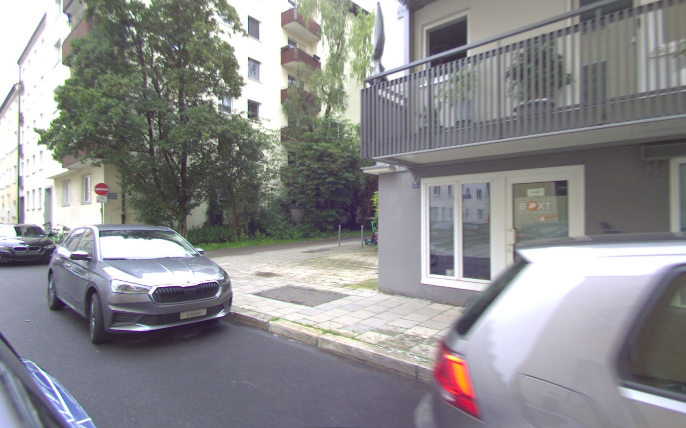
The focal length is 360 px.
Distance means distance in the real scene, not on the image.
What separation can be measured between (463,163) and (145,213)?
1481 centimetres

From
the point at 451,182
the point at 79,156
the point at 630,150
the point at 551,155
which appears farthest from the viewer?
the point at 79,156

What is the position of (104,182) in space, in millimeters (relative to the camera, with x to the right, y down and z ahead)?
(-11260, -1406, 17188)

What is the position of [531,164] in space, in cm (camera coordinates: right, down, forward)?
(276, -67, 508)

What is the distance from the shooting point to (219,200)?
1944cm

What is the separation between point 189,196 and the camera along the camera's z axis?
1600 centimetres

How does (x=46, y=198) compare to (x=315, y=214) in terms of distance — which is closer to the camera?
(x=315, y=214)

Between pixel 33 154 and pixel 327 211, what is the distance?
25191mm

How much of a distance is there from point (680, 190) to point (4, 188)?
53846mm

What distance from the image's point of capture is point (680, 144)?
13.2ft

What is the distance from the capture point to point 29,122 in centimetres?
2986

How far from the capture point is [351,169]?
22626 millimetres

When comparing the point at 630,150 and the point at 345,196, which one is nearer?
the point at 630,150

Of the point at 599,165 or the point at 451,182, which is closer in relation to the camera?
the point at 599,165

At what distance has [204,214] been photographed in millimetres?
21147

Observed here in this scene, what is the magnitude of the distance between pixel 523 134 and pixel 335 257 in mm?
9397

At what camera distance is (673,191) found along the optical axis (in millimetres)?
4097

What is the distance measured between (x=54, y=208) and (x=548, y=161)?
28.6 meters

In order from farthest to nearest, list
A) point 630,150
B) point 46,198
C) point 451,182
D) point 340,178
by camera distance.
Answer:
point 46,198 → point 340,178 → point 451,182 → point 630,150

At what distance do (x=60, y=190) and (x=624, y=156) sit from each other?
1104 inches

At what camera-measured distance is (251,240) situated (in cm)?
1918

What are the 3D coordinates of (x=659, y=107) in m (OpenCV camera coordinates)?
(2.80, -0.89, 3.10)

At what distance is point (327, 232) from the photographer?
22080mm
